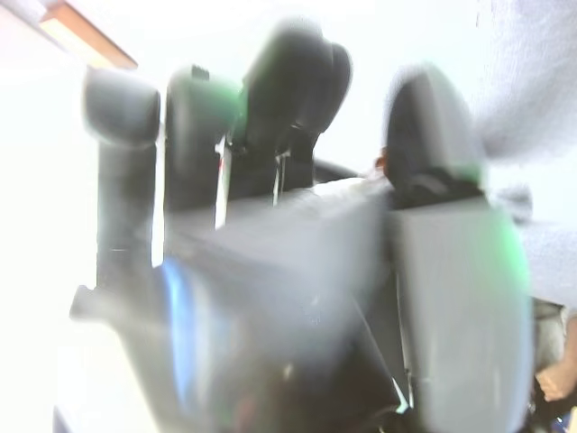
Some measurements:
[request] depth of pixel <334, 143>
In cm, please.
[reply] 24.8 centimetres
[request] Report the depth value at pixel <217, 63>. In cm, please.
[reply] 19.9 centimetres
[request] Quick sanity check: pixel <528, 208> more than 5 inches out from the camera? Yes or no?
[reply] yes
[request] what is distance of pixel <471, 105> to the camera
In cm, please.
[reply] 15.2 centimetres
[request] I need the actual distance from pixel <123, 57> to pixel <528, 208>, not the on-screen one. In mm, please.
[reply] 355 millimetres
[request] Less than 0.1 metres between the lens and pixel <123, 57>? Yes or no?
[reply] no
